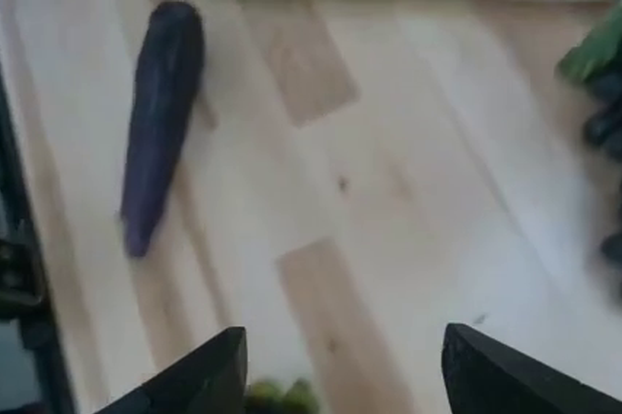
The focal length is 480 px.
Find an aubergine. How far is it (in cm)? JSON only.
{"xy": [169, 67], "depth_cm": 29.0}
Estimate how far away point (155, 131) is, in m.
0.287
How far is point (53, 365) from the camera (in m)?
0.292
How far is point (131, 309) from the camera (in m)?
0.291
